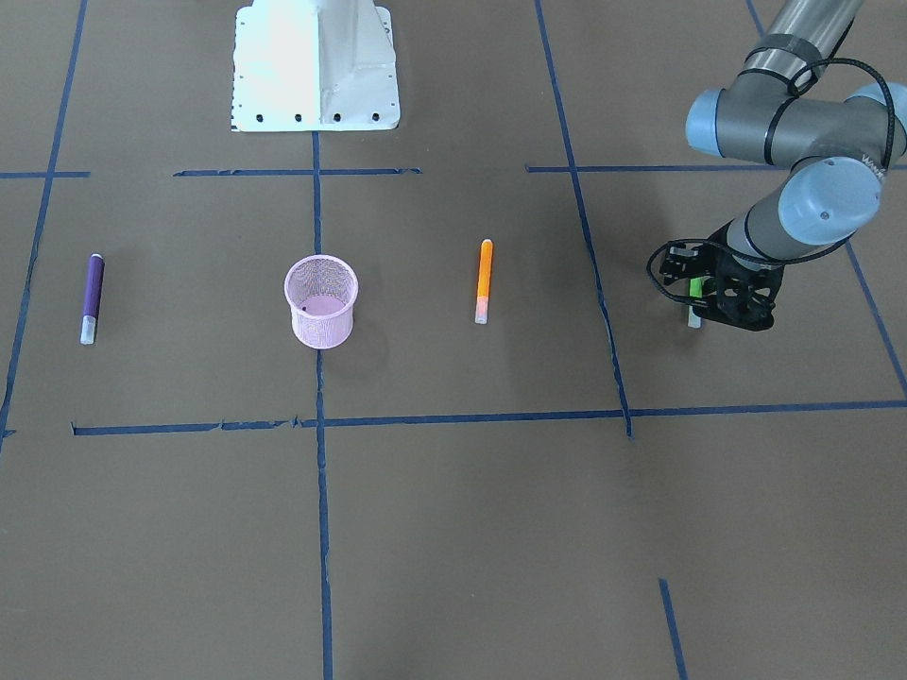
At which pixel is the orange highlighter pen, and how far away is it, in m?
(485, 281), 0.921 m
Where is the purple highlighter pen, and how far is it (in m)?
(95, 271), 0.901 m
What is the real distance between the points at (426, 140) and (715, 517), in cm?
67.1
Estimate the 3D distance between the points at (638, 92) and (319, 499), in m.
0.851
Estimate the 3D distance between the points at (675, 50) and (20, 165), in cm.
109.7
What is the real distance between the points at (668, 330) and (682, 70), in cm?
51.2
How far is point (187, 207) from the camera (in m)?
0.959
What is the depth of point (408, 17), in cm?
113.7
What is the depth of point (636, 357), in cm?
89.1
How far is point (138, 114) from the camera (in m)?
1.026
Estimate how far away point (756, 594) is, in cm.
77.4
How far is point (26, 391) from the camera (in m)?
0.838
